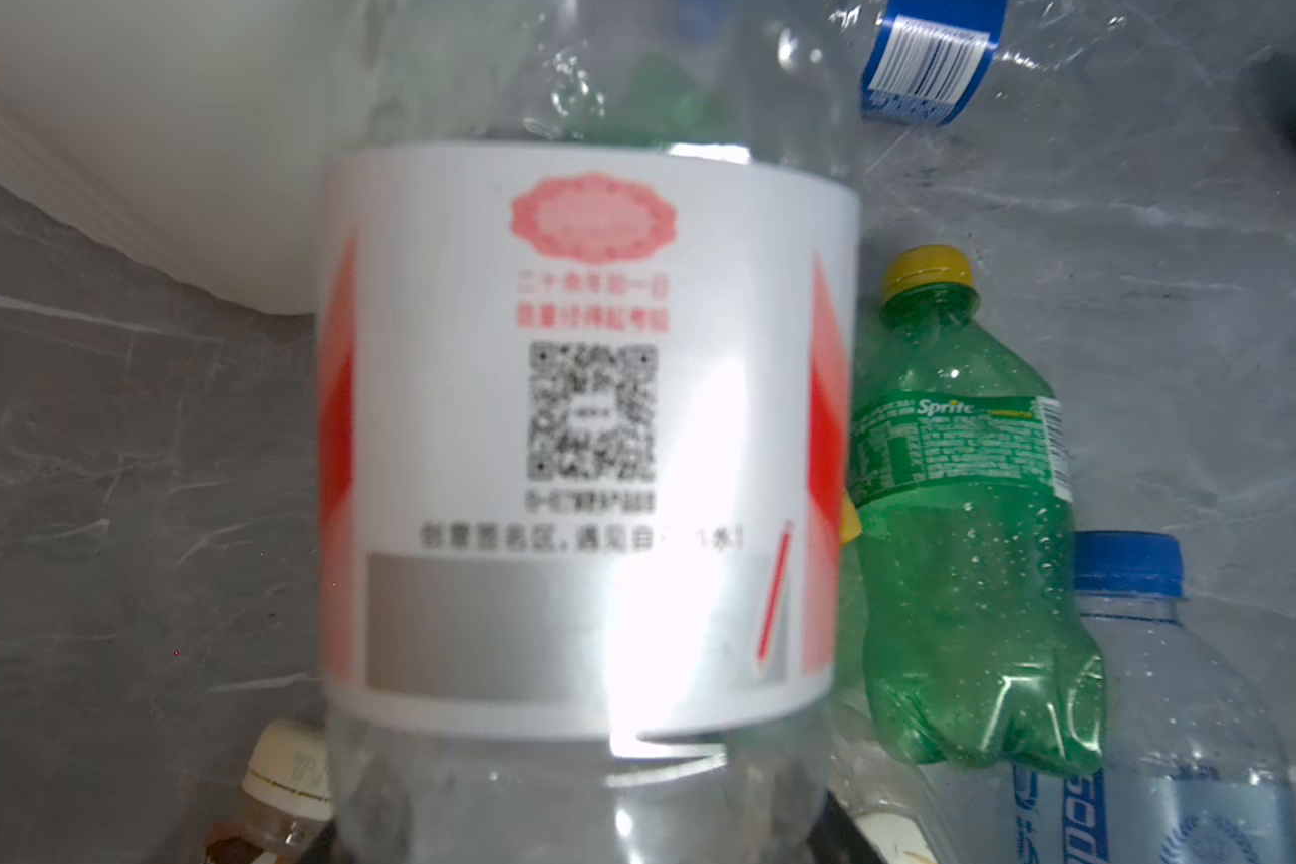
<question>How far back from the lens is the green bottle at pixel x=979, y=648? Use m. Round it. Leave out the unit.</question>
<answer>0.19</answer>
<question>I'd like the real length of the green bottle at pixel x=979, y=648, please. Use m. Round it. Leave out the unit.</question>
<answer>0.16</answer>
